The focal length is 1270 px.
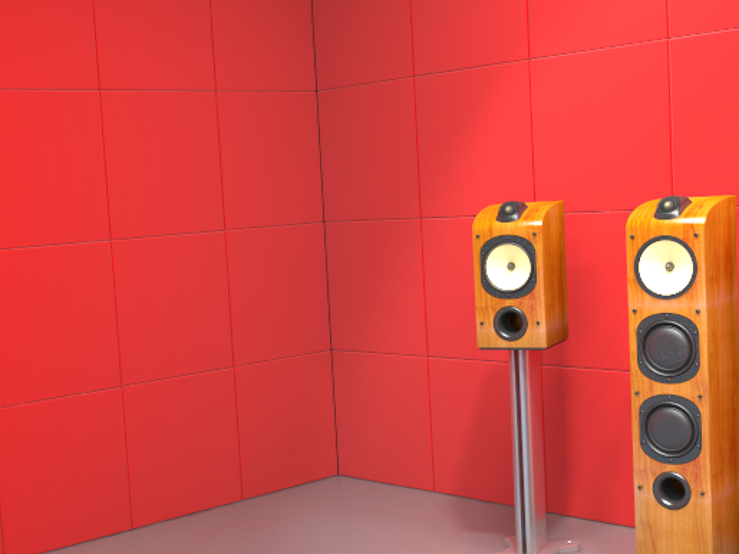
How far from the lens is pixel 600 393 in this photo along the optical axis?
4.13 m

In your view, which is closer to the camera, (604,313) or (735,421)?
(735,421)

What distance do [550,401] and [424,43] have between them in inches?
51.8

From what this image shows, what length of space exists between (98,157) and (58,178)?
174mm

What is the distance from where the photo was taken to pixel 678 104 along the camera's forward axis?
3.86m

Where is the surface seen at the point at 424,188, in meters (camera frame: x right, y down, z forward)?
(0.19, -0.31, 4.58)

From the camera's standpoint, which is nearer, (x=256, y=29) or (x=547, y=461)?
(x=547, y=461)

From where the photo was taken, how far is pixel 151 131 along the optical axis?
4356 mm

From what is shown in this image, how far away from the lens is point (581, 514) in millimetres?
4225

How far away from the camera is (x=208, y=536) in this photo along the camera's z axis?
13.7 feet

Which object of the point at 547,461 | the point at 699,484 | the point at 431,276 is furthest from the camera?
the point at 431,276

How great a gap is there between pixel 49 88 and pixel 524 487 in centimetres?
195

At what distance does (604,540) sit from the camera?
156 inches

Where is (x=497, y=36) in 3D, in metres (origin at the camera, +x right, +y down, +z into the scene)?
(0.42, -0.79, 4.30)

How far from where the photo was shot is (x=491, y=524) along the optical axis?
4197 millimetres

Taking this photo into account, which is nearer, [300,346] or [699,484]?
[699,484]

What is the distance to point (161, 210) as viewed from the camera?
4.39 metres

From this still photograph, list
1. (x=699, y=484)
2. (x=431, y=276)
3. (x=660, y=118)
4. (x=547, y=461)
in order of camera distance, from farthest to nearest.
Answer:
(x=431, y=276) > (x=547, y=461) > (x=660, y=118) > (x=699, y=484)

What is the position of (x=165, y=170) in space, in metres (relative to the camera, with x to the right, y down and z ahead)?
(-0.71, -0.37, 4.40)

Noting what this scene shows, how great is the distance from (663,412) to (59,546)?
200 centimetres

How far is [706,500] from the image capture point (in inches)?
130

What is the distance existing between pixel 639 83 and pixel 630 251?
80 cm

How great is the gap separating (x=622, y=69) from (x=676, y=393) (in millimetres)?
1141
